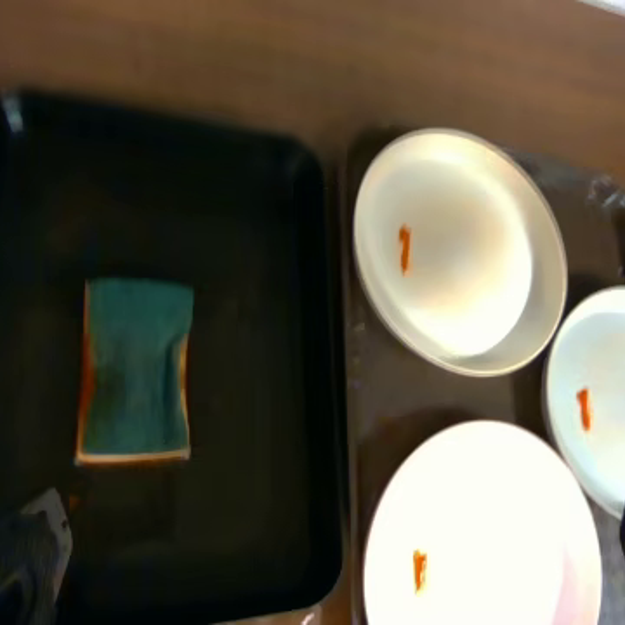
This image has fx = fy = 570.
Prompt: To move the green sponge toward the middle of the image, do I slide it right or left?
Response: Right.

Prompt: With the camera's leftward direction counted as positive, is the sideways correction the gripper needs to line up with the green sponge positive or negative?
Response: Positive.

